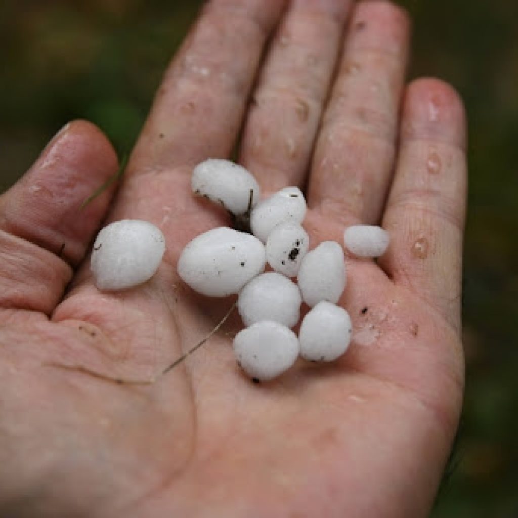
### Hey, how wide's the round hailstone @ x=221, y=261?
I'd estimate 18 mm.

